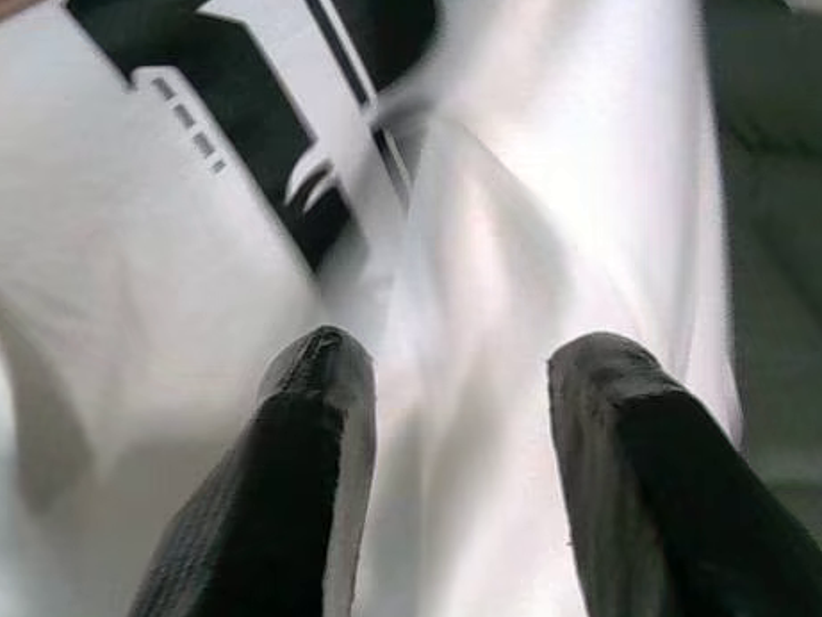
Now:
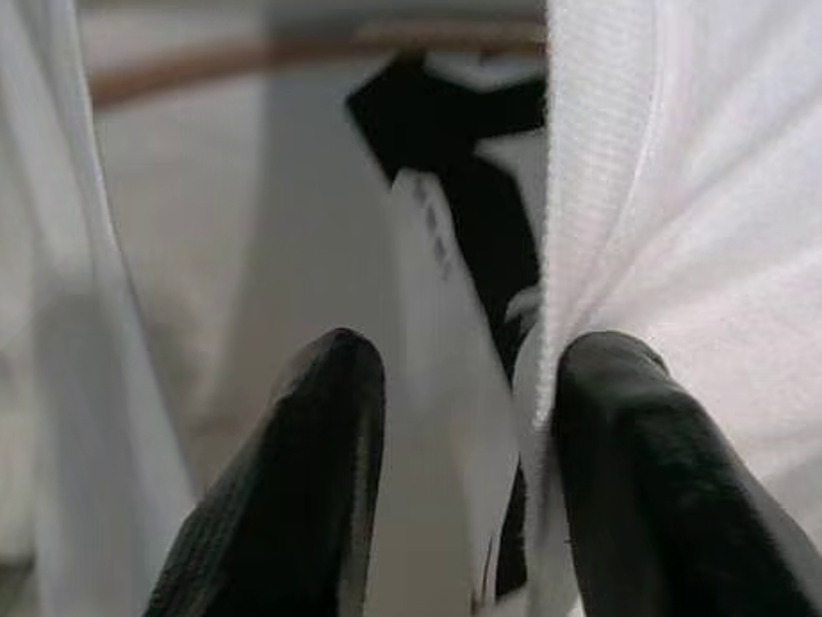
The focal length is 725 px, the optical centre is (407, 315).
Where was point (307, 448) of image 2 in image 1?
on the gripper
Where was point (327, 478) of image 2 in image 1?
on the gripper
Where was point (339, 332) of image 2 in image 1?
on the gripper
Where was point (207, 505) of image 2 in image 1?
on the gripper
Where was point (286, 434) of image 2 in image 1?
on the gripper
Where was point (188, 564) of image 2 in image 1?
on the gripper
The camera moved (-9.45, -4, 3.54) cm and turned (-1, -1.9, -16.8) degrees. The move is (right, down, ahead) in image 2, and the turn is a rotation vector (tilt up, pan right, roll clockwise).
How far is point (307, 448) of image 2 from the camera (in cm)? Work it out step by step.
Match in image 1: it moves with the camera, so can't triangulate
Depth by eye ≈ 6.9 cm
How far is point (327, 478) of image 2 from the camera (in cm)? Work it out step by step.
Match in image 1: it moves with the camera, so can't triangulate
Depth by eye ≈ 6.7 cm
